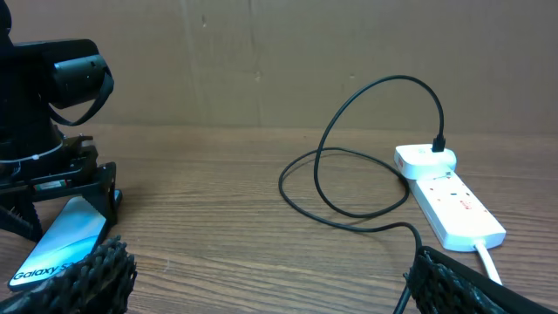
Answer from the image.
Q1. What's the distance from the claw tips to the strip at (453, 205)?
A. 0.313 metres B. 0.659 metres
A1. A

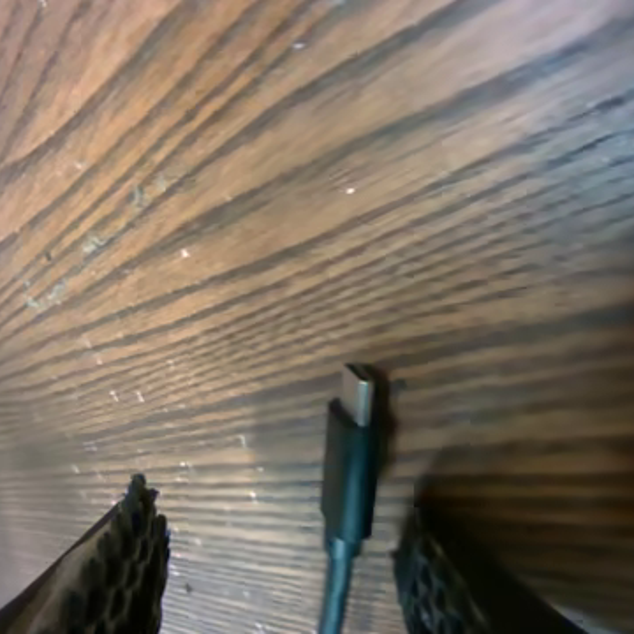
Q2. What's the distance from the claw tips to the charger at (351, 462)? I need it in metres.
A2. 0.014 metres

